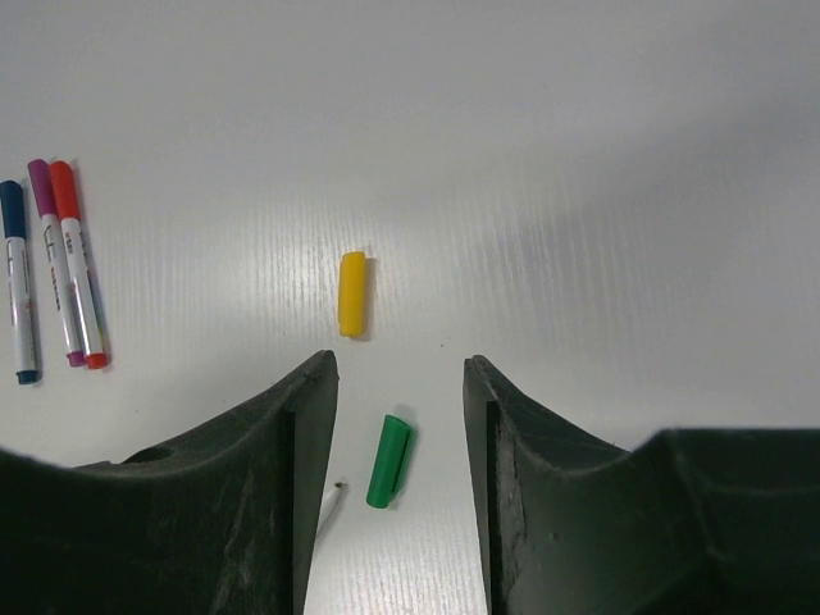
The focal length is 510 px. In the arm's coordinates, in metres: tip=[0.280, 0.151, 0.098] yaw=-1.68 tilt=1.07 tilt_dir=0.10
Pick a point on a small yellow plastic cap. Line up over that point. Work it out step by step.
Small yellow plastic cap: at (352, 292)
Where the gripper would land: (479, 368)
Gap right in the image ≈ -0.061 m
Gap up in the image ≈ 0.036 m
Image right, in the arm's axes = (cos(yaw), sin(yaw)) = (cos(-1.68), sin(-1.68)) = (-0.109, -0.994)
Image up, in the arm's axes = (-sin(yaw), cos(yaw)) = (0.994, -0.109)
Move = gap right × image right + gap up × image up = -0.061 × (-0.109, -0.994) + 0.036 × (0.994, -0.109) = (0.042, 0.057) m
Target = tip + move = (0.280, 0.151) + (0.042, 0.057) = (0.322, 0.208) m
Distance to move = √(0.042² + 0.057²) = 0.071 m
Lined up before the move (within 0.02 m)? 0.071 ≥ 0.02, so no
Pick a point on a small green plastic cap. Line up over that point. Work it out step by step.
Small green plastic cap: at (387, 463)
Where the gripper would land: (479, 368)
Gap right in the image ≈ -0.041 m
Gap up in the image ≈ -0.044 m
Image right, in the arm's axes = (cos(yaw), sin(yaw)) = (cos(-1.68), sin(-1.68)) = (-0.109, -0.994)
Image up, in the arm's axes = (-sin(yaw), cos(yaw)) = (0.994, -0.109)
Move = gap right × image right + gap up × image up = -0.041 × (-0.109, -0.994) + (-0.044) × (0.994, -0.109) = (-0.039, 0.046) m
Target = tip + move = (0.280, 0.151) + (-0.039, 0.046) = (0.241, 0.197) m
Distance to move = √((-0.039)² + 0.046²) = 0.060 m
Lined up before the move (within 0.02 m)? 0.060 ≥ 0.02, so no
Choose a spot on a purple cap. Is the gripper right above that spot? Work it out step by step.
Purple cap: at (44, 188)
Where the gripper would land: (479, 368)
Gap right in the image ≈ -0.287 m
Gap up in the image ≈ 0.116 m
Image right, in the arm's axes = (cos(yaw), sin(yaw)) = (cos(-1.68), sin(-1.68)) = (-0.109, -0.994)
Image up, in the arm's axes = (-sin(yaw), cos(yaw)) = (0.994, -0.109)
Move = gap right × image right + gap up × image up = -0.287 × (-0.109, -0.994) + 0.116 × (0.994, -0.109) = (0.147, 0.273) m
Target = tip + move = (0.280, 0.151) + (0.147, 0.273) = (0.427, 0.424) m
Distance to move = √(0.147² + 0.273²) = 0.310 m
Lined up (within 0.02 m)? 0.310 ≥ 0.02, so no
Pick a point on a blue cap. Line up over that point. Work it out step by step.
Blue cap: at (13, 210)
Where the gripper would land: (479, 368)
Gap right in the image ≈ -0.317 m
Gap up in the image ≈ 0.105 m
Image right, in the arm's axes = (cos(yaw), sin(yaw)) = (cos(-1.68), sin(-1.68)) = (-0.109, -0.994)
Image up, in the arm's axes = (-sin(yaw), cos(yaw)) = (0.994, -0.109)
Move = gap right × image right + gap up × image up = -0.317 × (-0.109, -0.994) + 0.105 × (0.994, -0.109) = (0.139, 0.304) m
Target = tip + move = (0.280, 0.151) + (0.139, 0.304) = (0.419, 0.455) m
Distance to move = √(0.139² + 0.304²) = 0.334 m
Lined up before the move (within 0.02 m)? 0.334 ≥ 0.02, so no
